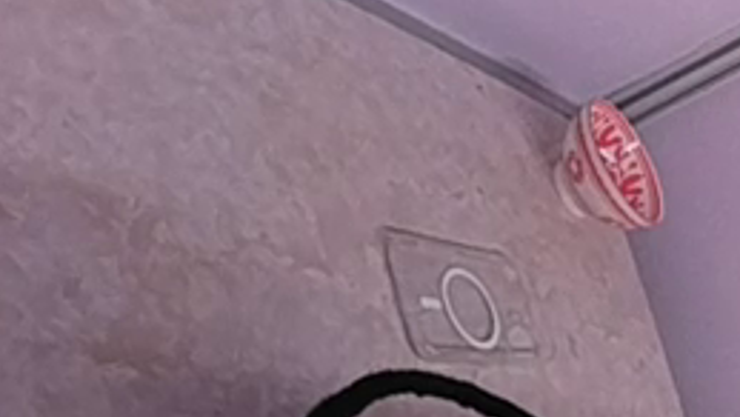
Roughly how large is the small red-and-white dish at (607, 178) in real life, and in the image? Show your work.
Physical size ≈ 9.7 cm
Opposite edges: (579, 115), (627, 227)
Apparent size = √((627 - 579)² + (227 - 115)²) = 122 px
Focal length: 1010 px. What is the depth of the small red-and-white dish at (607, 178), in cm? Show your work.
Distance = focal length × physical size / apparent size = 1010 × 9.7 / 122 = 80.3 cm
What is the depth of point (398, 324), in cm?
56.3
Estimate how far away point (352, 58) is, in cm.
63.8
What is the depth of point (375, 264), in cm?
56.6
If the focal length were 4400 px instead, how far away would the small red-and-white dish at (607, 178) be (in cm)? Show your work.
Distance = focal length × physical size / apparent size = 4400 × 9.7 / 122 = 349.8 cm
